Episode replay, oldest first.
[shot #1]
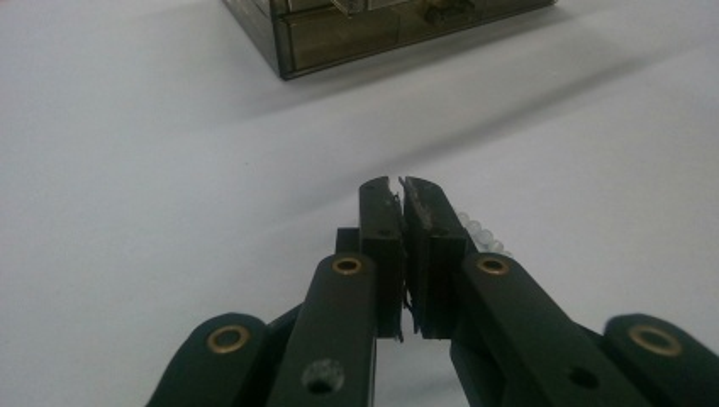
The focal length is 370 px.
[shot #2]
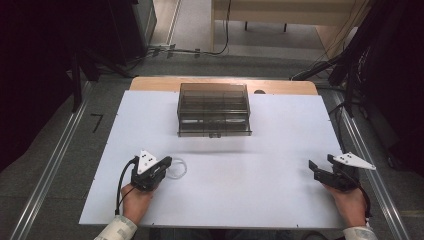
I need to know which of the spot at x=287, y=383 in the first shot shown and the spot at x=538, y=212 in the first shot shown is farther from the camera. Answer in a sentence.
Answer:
The spot at x=538, y=212 in the first shot shown is the farther one.
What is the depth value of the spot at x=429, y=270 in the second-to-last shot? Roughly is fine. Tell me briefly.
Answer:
About 8cm from the camera.
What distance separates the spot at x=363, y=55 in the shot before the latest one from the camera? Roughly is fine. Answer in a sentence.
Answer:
It's about 23cm away.
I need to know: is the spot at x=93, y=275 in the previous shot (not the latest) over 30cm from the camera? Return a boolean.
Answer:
False
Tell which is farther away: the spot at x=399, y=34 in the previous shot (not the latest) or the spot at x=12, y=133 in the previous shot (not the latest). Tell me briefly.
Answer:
The spot at x=399, y=34 in the previous shot (not the latest).
